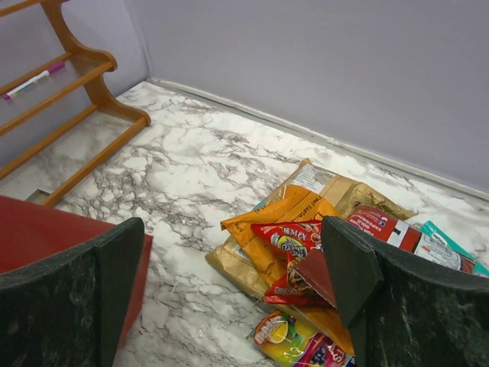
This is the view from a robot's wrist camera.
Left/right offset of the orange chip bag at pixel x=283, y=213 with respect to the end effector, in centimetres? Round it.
6 cm right.

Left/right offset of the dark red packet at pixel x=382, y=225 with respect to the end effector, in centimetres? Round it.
19 cm right.

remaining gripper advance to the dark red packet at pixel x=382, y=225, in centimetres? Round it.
13 cm.

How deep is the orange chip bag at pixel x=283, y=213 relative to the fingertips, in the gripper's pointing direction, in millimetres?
157 mm.

